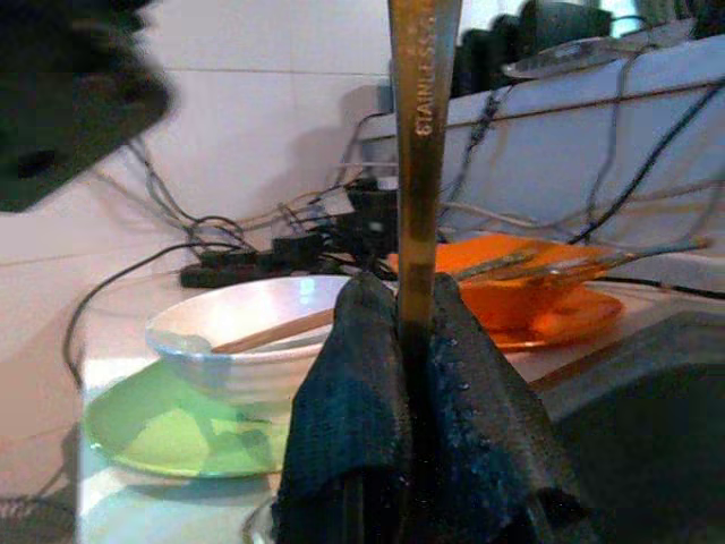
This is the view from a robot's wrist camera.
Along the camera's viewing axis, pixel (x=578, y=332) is 36.6 centimeters out.
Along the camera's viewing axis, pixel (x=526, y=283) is 34.3 centimeters out.
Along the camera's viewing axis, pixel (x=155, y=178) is 72.8 centimeters out.
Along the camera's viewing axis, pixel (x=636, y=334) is 37.2 centimeters out.
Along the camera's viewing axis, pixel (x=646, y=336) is 36.9 centimeters out.
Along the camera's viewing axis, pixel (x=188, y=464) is 25.0 centimeters out.
